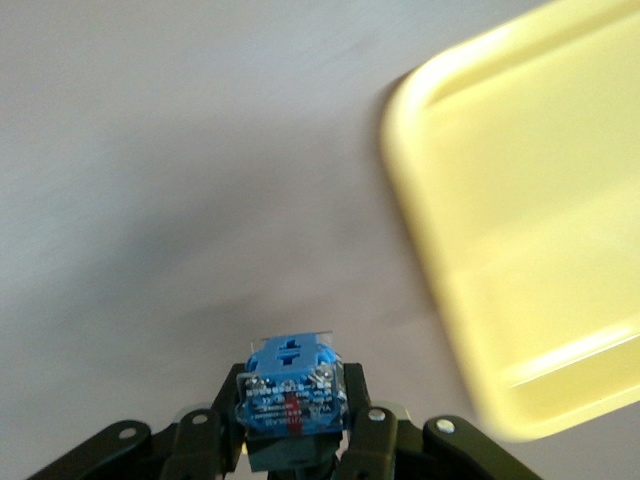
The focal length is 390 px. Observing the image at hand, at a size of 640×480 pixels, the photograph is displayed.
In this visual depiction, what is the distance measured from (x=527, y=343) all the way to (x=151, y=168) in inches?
10.86

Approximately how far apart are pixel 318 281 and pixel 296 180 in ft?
0.214

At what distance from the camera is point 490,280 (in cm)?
25.7

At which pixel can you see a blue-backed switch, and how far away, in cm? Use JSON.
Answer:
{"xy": [290, 395], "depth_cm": 11.8}

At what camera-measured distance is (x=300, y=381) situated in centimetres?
11.8

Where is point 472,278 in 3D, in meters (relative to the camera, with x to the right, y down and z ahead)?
(0.099, 0.024, 0.255)

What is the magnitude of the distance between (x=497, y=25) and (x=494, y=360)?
0.217m

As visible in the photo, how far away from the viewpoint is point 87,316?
23.9cm

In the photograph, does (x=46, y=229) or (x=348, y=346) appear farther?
(x=348, y=346)

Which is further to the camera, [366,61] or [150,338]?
[150,338]

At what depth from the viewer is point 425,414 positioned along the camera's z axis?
0.939 feet

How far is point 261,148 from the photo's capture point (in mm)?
217

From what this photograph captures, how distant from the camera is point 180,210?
0.224 metres

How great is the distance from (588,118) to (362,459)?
23.9cm

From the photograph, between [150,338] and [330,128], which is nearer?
[330,128]

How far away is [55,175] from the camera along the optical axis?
0.212 m

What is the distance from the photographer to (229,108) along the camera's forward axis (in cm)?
20.9

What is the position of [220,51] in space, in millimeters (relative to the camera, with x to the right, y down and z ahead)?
(-53, -99, 200)
